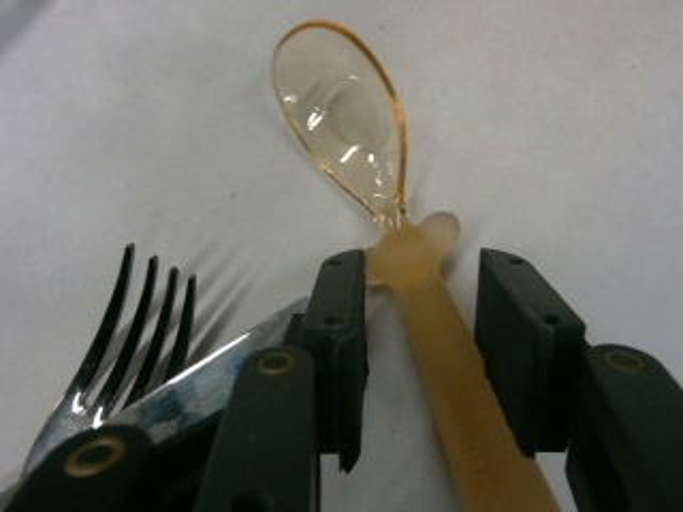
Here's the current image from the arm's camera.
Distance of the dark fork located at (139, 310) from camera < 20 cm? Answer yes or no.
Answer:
yes
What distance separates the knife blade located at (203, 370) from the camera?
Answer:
10.9 cm
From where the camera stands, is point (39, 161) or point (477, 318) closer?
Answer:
point (477, 318)
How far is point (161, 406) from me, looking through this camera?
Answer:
9.5 cm
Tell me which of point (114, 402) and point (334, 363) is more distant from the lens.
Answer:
point (114, 402)
